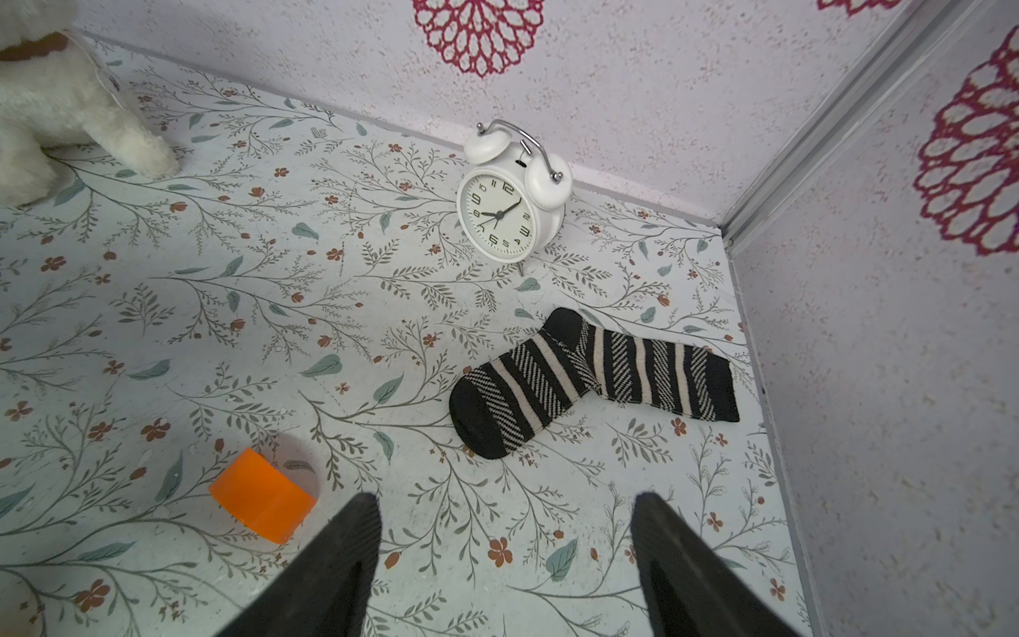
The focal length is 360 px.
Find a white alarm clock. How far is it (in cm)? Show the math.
Position in the image: (515, 191)
Edge pixels: (462, 180), (564, 207)
Size in the image = √((564 - 462)² + (207 - 180)²) = 106 px
Physical size ≈ 11.0 cm
Distance from the camera = focal length · physical size / size in the image = 360 · 11.0 / 106 = 37.4 cm
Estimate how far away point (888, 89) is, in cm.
38.7
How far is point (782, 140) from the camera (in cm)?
48.8
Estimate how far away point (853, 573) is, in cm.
32.4
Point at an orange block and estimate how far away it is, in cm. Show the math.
Position in the image: (252, 489)
Edge pixels: (225, 468), (297, 526)
Size in the image = √((297 - 225)² + (526 - 468)²) = 92 px
Physical size ≈ 6.1 cm
Distance from the camera = focal length · physical size / size in the image = 360 · 6.1 / 92 = 23.9 cm
